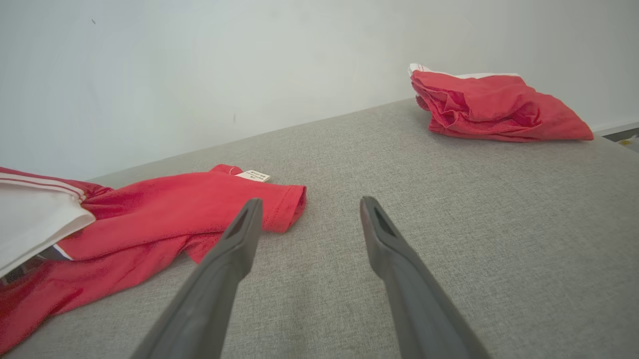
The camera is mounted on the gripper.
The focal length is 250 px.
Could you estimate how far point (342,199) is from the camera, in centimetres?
It's about 22.7 cm away.

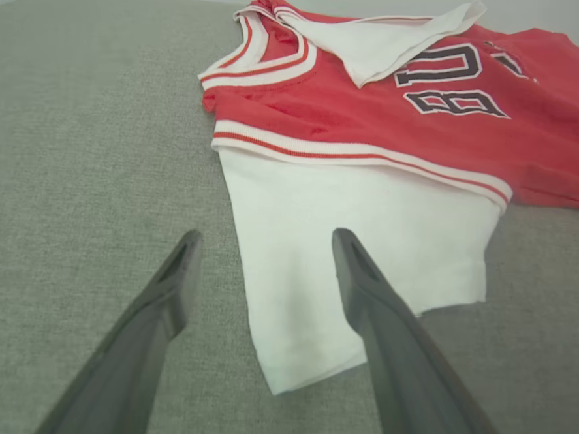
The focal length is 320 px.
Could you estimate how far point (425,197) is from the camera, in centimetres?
It's about 17.0 cm away.

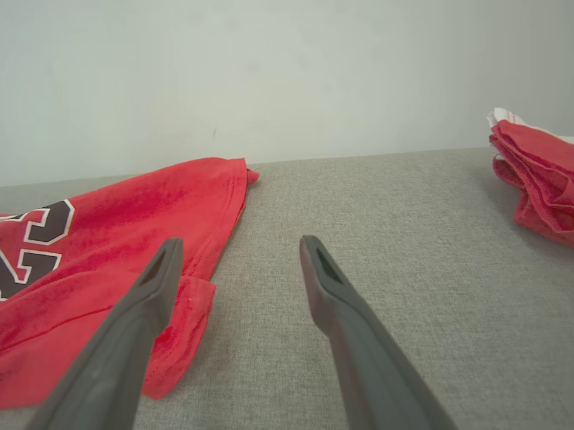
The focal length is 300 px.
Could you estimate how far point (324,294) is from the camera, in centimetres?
It's about 8.5 cm away.

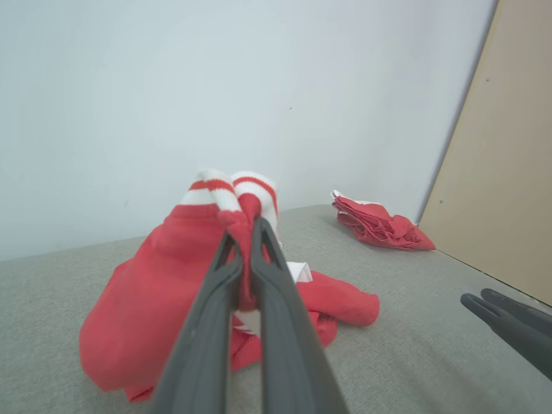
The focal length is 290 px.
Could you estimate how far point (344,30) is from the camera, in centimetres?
It's about 76.0 cm away.

